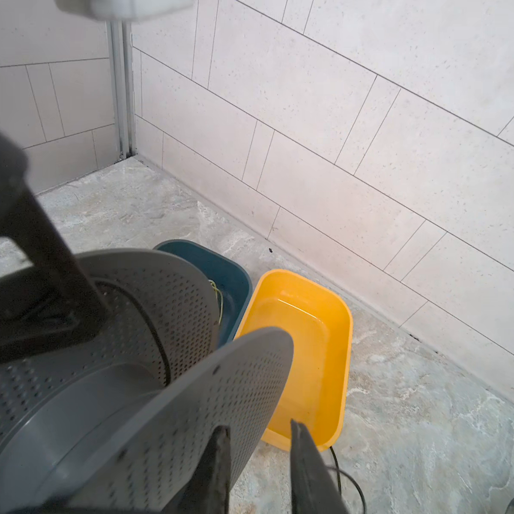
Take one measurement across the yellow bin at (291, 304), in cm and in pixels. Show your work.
Actual size ≈ 25.0 cm
Edge pixels: (283, 449), (300, 275)
Size in pixels = sqrt((300 - 283)^2 + (449 - 275)^2) = 175 px
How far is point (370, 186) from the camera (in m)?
0.49
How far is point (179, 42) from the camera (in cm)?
51.7
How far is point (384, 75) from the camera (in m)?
0.40
